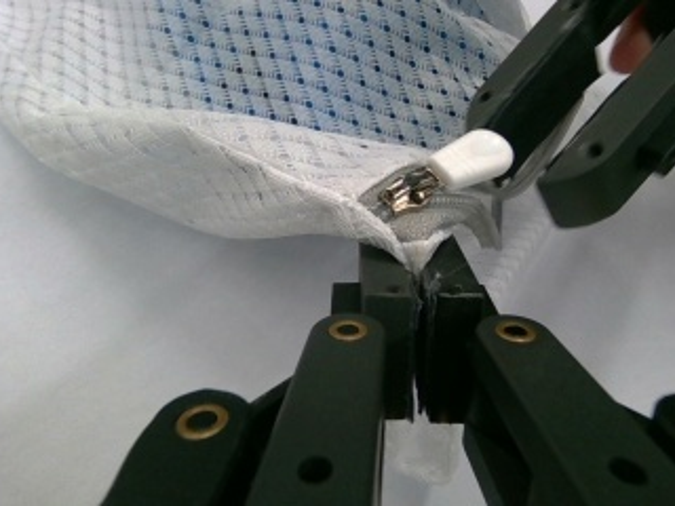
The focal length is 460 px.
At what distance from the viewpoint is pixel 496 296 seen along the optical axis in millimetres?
181

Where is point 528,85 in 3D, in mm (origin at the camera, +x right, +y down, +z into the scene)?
(43, -38, 101)

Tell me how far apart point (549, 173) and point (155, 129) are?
8.7 cm

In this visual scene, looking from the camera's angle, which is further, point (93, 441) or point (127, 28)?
point (127, 28)

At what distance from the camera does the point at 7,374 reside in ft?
0.429

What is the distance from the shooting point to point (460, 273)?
83mm

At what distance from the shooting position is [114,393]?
0.135 m

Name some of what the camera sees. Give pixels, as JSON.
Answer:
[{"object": "metal slider", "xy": [406, 190]}]

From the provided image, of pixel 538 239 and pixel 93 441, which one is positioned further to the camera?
pixel 538 239

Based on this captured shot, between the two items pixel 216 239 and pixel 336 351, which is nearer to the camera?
pixel 336 351

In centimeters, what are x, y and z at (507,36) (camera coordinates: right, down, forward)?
(6.0, -7.6, 15.8)

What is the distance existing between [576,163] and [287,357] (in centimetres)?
10.3

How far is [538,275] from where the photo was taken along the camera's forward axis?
0.192 m

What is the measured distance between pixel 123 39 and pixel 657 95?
0.179m

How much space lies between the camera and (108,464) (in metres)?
0.126

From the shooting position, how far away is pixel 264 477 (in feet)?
0.150

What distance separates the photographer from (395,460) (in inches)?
5.24

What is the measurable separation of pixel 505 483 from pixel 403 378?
0.022m
